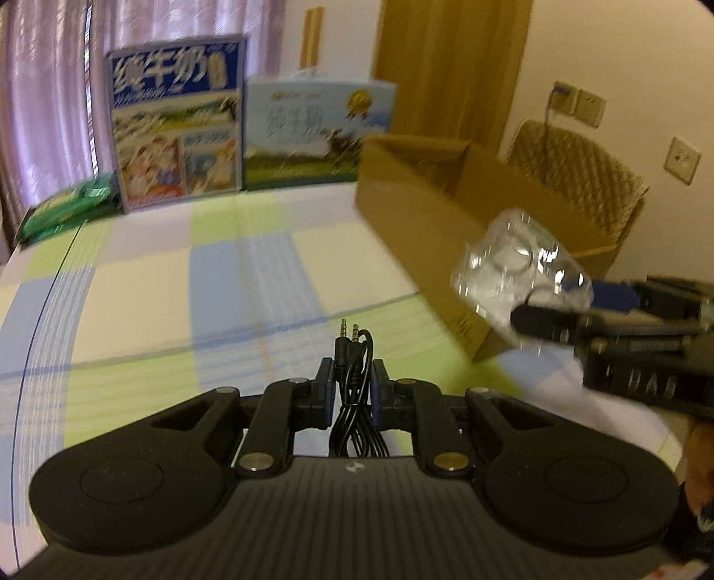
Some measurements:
Q: Of the two, the wicker chair at (575, 178) and the pale blue carton at (319, 130), which is closest to the camera?
A: Looks like the pale blue carton.
Q: How much farther away does the spot at (322, 165) sit than the tall milk carton at (176, 121)?
A: The spot at (322, 165) sits 162 mm further back.
Q: Compute the depth of the spot at (546, 195) in camera coordinates.
A: It's roughly 404 mm from the lens.
Q: How much is the distance from the pale blue carton at (319, 130) to the spot at (322, 165)?
A: The distance is about 67 mm.
